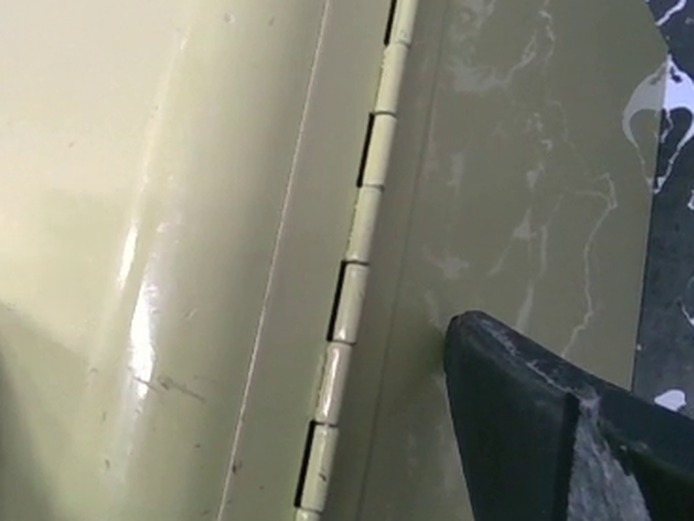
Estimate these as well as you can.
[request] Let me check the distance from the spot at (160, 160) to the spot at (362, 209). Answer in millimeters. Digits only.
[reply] 34
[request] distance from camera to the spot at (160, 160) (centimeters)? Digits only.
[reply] 11.7
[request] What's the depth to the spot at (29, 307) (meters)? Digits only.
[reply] 0.130
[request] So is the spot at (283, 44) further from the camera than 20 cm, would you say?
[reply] No.
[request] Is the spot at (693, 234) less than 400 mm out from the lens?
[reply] Yes.
